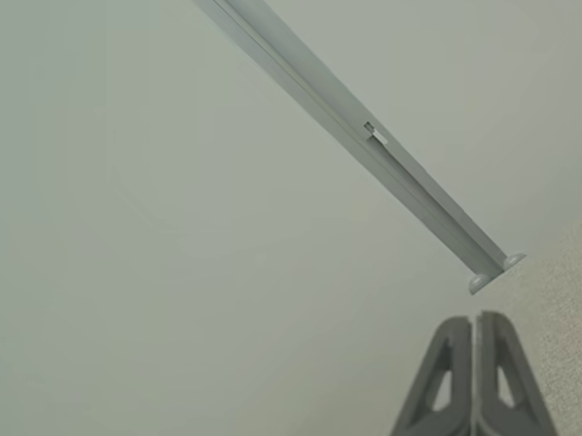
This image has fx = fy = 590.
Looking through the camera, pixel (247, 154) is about 83 cm away.
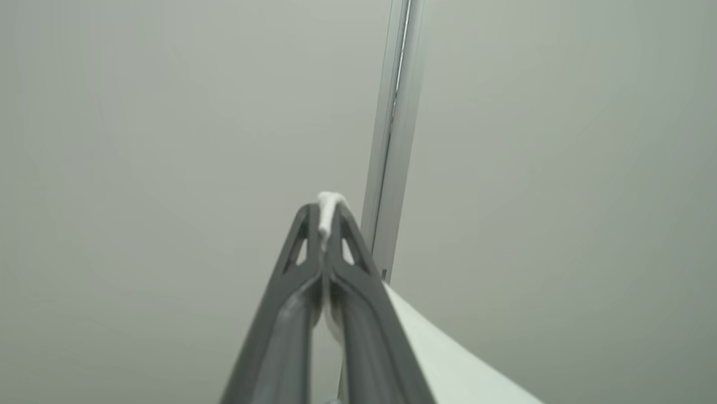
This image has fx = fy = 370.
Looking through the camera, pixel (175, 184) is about 57 cm away.
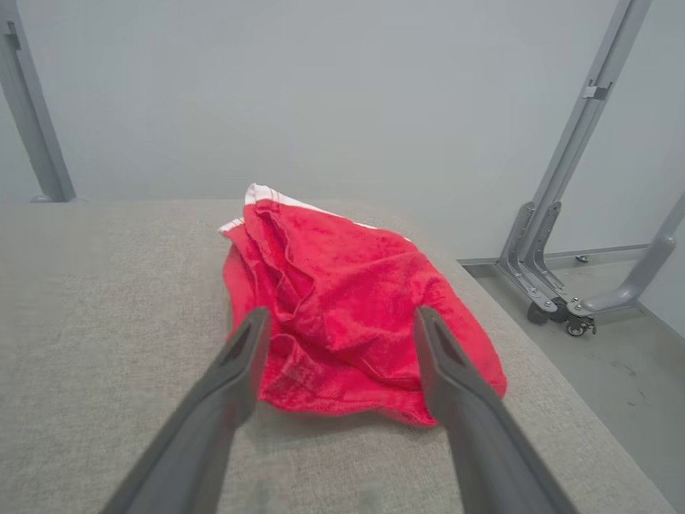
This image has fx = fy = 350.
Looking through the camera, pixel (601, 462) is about 17 cm away.
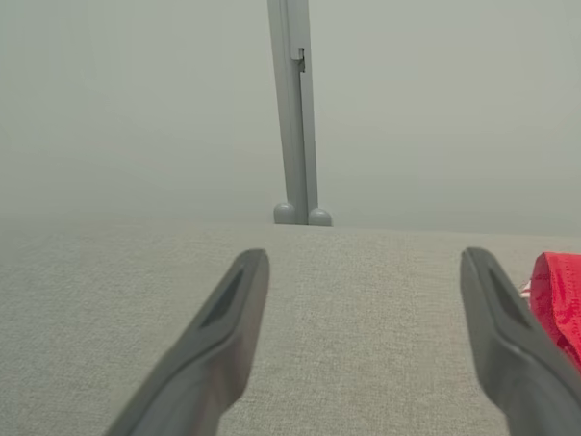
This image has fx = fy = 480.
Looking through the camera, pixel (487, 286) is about 9 cm away.
